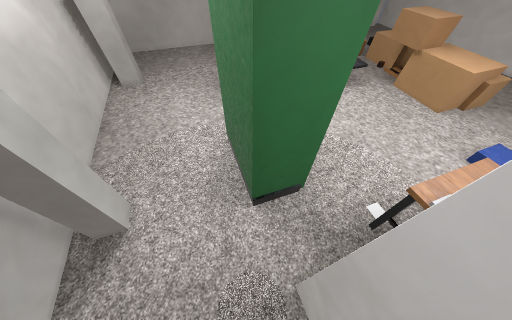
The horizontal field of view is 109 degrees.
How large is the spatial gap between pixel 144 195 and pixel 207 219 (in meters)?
0.817

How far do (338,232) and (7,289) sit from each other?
2.591 meters

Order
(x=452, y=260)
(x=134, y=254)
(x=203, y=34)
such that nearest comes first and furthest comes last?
(x=452, y=260), (x=134, y=254), (x=203, y=34)

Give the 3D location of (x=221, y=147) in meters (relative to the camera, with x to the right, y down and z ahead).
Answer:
(-0.490, -0.177, 2.630)

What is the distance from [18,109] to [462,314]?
201.4 cm

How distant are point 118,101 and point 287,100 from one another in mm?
3459

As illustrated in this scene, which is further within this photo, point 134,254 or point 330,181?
point 330,181

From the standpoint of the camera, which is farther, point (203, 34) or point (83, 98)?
point (203, 34)

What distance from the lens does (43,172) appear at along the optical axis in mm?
1115

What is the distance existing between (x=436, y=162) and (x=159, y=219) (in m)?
3.575

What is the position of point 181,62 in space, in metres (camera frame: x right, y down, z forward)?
(-1.732, -2.267, 4.307)

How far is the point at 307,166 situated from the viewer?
1.878 metres

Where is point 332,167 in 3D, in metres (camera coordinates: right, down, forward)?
(1.007, 0.099, 2.438)

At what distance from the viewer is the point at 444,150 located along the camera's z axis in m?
2.670

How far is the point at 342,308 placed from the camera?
884 mm

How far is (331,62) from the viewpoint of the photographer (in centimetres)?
105.5

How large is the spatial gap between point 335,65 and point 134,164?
2.516 m

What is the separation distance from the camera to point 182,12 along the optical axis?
438.3cm

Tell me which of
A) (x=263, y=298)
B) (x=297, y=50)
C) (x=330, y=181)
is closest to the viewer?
(x=297, y=50)

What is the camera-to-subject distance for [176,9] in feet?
14.134

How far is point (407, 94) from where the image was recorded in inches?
141.86

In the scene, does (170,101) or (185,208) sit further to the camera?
(170,101)

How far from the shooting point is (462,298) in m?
0.378
